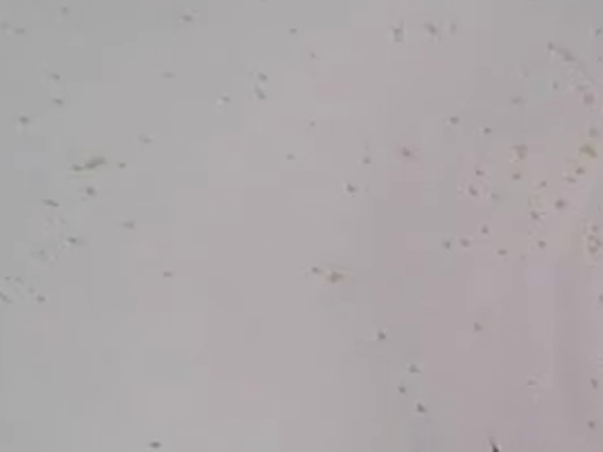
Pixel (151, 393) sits 11.9 inches from the camera.
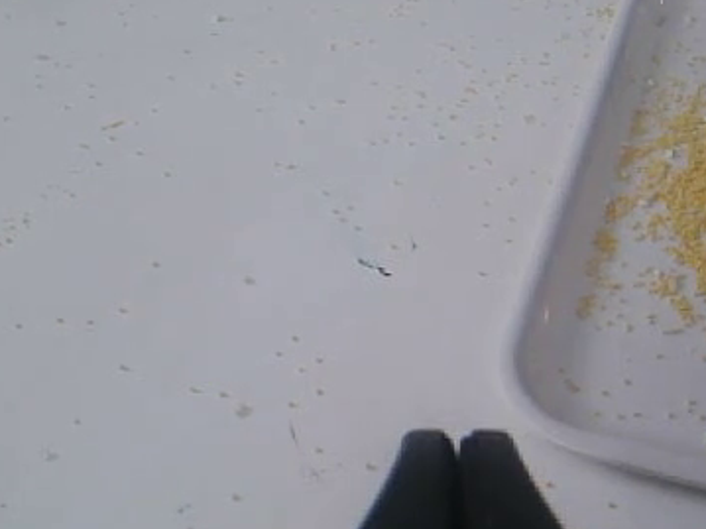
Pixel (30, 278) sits 13.4 inches from the camera.
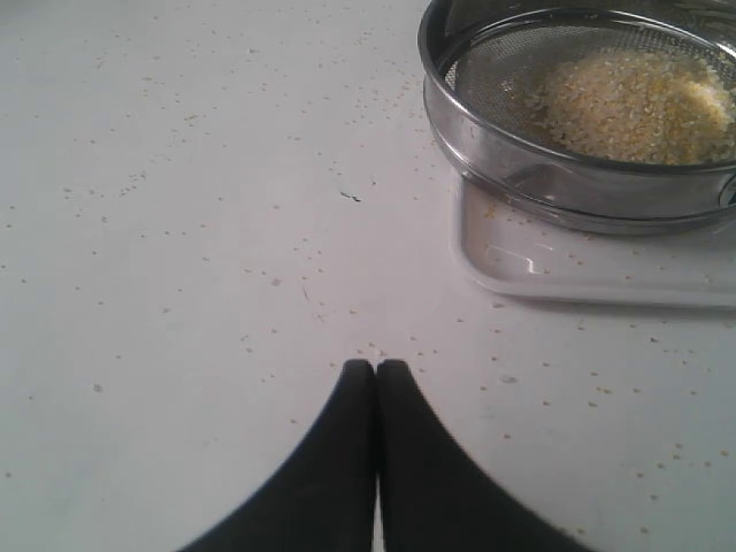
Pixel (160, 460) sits 9.1 inches from the camera.
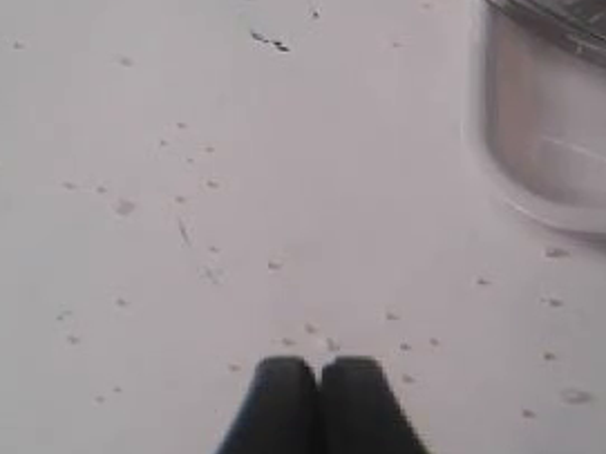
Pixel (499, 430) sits 9.5 inches from the camera.
